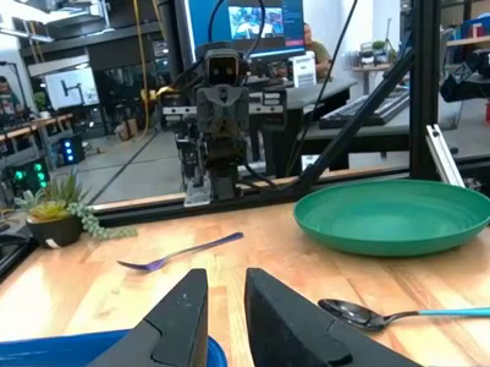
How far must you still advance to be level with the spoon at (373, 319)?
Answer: About 8.8 in
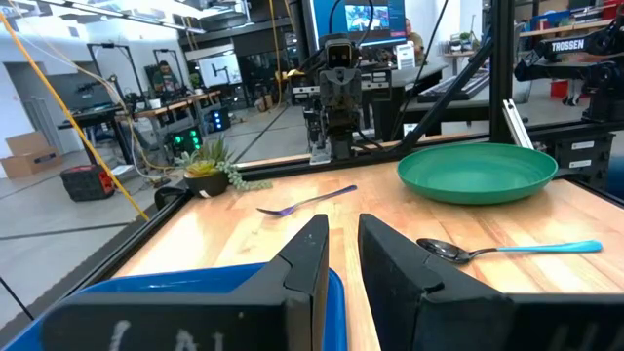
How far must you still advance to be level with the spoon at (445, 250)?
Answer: About 9.0 in
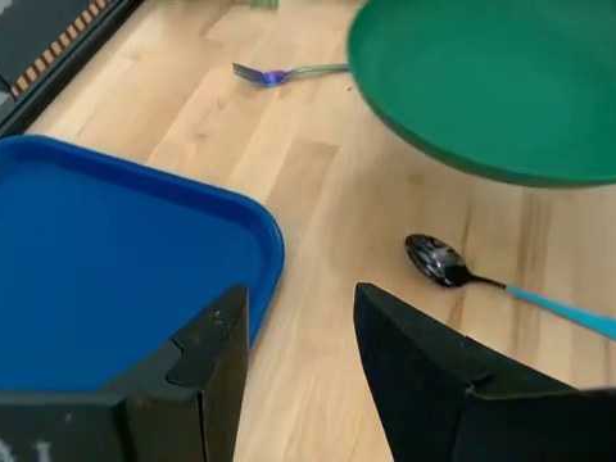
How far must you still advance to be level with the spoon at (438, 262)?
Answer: About 9.1 in
